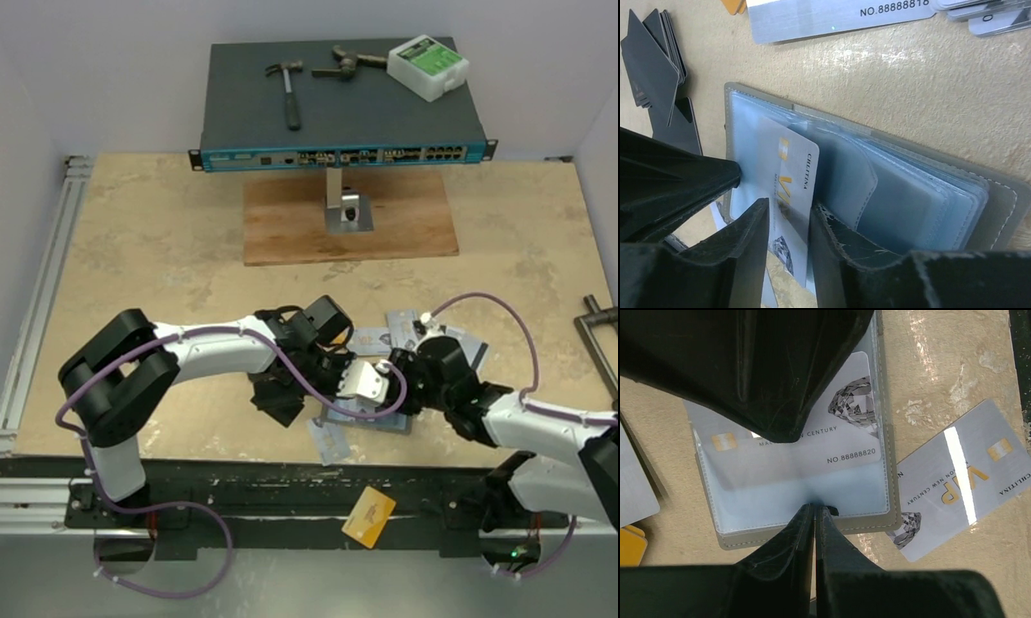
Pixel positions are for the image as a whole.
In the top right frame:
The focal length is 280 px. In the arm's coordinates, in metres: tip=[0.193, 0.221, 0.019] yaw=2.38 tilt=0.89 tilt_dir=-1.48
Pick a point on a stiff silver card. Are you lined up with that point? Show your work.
Stiff silver card: pixel (796, 160)
Spot straight below the gripper: (787, 207)
Error right in the image ≈ 0.008 m
Error up in the image ≈ 0.027 m
Image right, in the arm's axes = (cos(yaw), sin(yaw)) = (cos(2.38), sin(2.38)) = (-0.724, 0.690)
Image up, in the arm's axes = (-sin(yaw), cos(yaw)) = (-0.690, -0.724)
Move = error right * image right + error up * image up = 0.008 * (-0.724, 0.690) + 0.027 * (-0.690, -0.724) = (-0.024, -0.014) m
Target = tip + move = (0.193, 0.221) + (-0.024, -0.014) = (0.169, 0.207) m
Distance to move = sqrt((-0.024)^2 + (-0.014)^2) = 0.028 m
Lined up (within 0.02 m)? 0.028 >= 0.02, so no
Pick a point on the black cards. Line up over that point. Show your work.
Black cards: pixel (652, 64)
Spot straight below the gripper: (787, 207)
Error right in the image ≈ -0.145 m
Error up in the image ≈ 0.077 m
Image right, in the arm's axes = (cos(yaw), sin(yaw)) = (cos(2.38), sin(2.38)) = (-0.724, 0.690)
Image up, in the arm's axes = (-sin(yaw), cos(yaw)) = (-0.690, -0.724)
Move = error right * image right + error up * image up = -0.145 * (-0.724, 0.690) + 0.077 * (-0.690, -0.724) = (0.052, -0.156) m
Target = tip + move = (0.193, 0.221) + (0.052, -0.156) = (0.245, 0.065) m
Distance to move = sqrt(0.052^2 + (-0.156)^2) = 0.164 m
Lined up before the move (within 0.02 m)? 0.164 >= 0.02, so no
